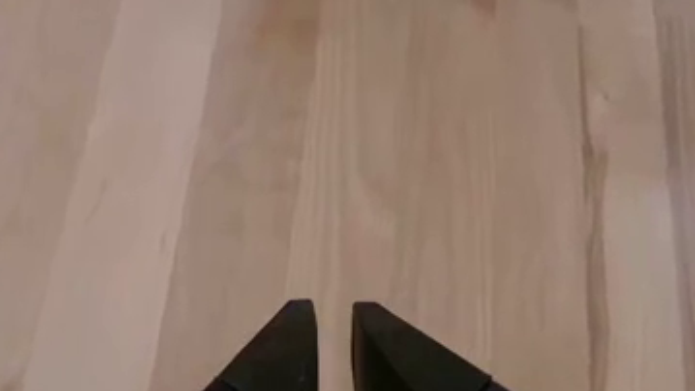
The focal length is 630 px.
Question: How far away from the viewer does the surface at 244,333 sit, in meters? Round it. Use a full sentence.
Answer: Relative to the camera, the surface at 244,333 sits at a depth of 0.25 m.

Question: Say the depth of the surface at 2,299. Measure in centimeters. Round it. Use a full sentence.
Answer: The depth of the surface at 2,299 is 23 cm.

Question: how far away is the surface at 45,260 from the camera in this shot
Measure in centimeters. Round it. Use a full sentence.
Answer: The z-distance from the camera to the surface at 45,260 is 24 cm.

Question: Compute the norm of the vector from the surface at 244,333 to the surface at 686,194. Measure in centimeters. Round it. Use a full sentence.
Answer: As the crow flies, the surface at 244,333 to the surface at 686,194 is 23 cm.

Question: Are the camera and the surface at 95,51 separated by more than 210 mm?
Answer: yep

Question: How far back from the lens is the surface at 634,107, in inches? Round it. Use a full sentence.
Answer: The depth of the surface at 634,107 is 14 in.

